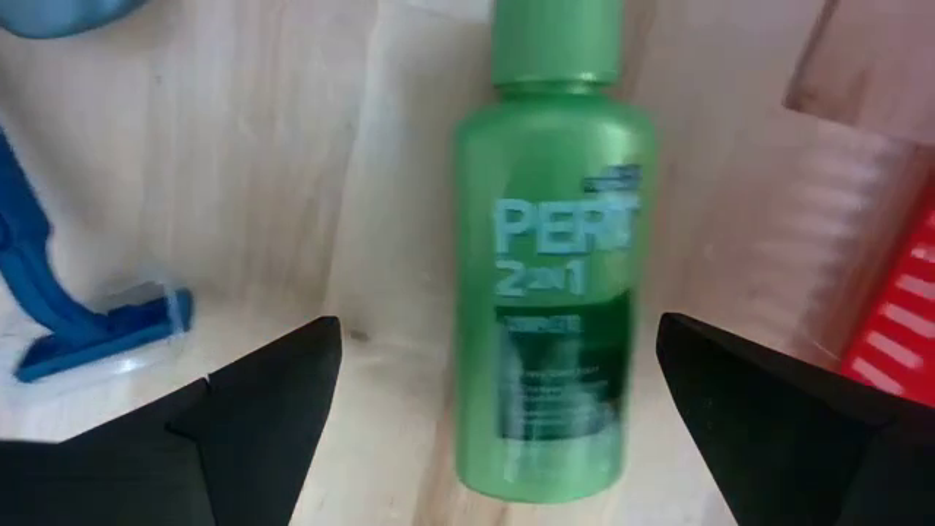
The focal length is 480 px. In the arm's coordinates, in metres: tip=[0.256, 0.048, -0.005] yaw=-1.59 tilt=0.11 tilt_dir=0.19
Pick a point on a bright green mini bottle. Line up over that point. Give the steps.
Bright green mini bottle: at (557, 148)
Going straight down, the gripper lands at: (510, 343)
Error right in the picture ≈ 0.004 m
Error up in the picture ≈ 0.044 m
Picture right, in the arm's axes = (cos(yaw), sin(yaw)) = (cos(-1.59), sin(-1.59)) = (-0.019, -1.000)
Picture up, in the arm's axes = (-sin(yaw), cos(yaw)) = (1.000, -0.019)
Move = error right × picture right + error up × picture up = 0.004 × (-0.019, -1.000) + 0.044 × (1.000, -0.019) = (0.044, -0.005) m
New position = tip + move = (0.256, 0.048) + (0.044, -0.005) = (0.300, 0.043) m
Distance to move = √(0.044² + (-0.005)²) = 0.044 m
Lined up before moving (within 0.02 m)? 0.044 ≥ 0.02, so no
